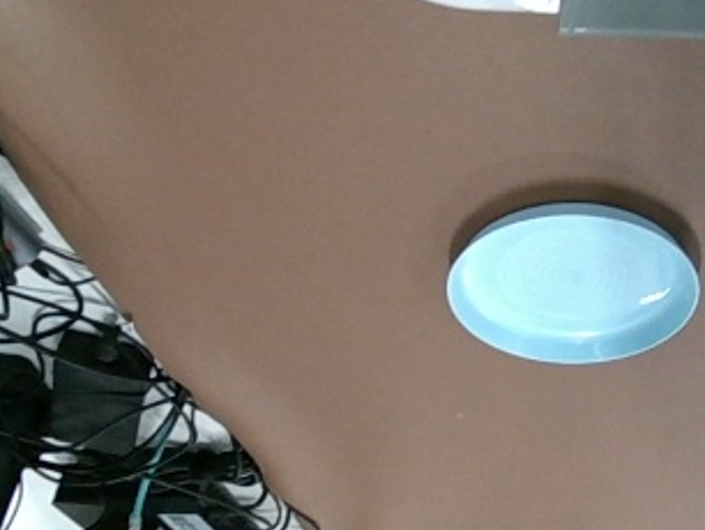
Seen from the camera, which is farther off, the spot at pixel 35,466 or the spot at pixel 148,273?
The more distant is the spot at pixel 35,466.

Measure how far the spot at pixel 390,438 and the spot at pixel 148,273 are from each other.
320 millimeters

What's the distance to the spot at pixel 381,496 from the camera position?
The depth is 1049 millimeters.

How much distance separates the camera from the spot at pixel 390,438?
923 millimeters from the camera.

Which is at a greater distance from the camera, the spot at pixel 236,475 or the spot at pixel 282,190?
The spot at pixel 236,475 lies farther out.

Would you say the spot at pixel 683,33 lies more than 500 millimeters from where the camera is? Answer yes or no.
No

